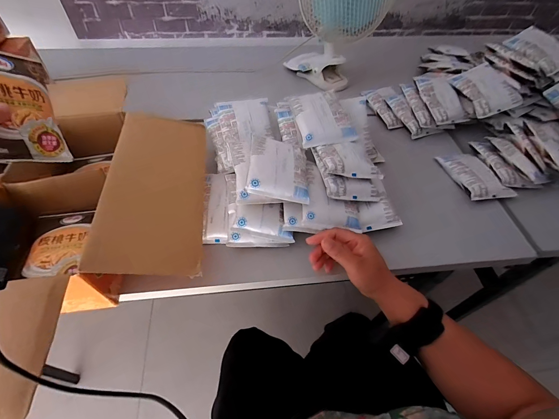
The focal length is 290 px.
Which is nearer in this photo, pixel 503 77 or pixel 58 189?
pixel 58 189

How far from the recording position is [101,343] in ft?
3.48

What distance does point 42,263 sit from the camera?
382mm

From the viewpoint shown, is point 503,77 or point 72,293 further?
point 503,77

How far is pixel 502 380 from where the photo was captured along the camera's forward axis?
0.35 meters

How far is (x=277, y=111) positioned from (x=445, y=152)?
1.255ft

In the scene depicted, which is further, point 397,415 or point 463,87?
point 463,87

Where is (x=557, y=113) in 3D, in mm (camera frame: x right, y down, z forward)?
(633, -220, 662)

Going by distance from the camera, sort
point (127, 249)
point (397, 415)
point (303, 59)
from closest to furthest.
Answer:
point (397, 415) < point (127, 249) < point (303, 59)

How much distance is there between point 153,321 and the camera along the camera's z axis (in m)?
1.10

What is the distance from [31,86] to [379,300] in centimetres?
51.3

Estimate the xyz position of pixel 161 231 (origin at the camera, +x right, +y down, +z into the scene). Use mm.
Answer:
(-158, 29, 387)

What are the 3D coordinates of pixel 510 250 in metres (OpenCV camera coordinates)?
(0.466, 0.082, 0.586)

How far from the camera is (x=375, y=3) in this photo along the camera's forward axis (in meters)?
0.64

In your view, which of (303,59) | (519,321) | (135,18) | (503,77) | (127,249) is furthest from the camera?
(519,321)

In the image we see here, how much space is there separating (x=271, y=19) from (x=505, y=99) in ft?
2.74

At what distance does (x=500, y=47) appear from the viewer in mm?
673

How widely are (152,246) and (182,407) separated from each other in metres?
0.97

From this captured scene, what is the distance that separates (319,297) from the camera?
1.08m

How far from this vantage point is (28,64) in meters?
0.36

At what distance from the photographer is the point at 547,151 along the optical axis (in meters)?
0.55

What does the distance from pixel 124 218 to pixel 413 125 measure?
1.978 ft

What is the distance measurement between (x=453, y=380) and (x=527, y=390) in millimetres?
74
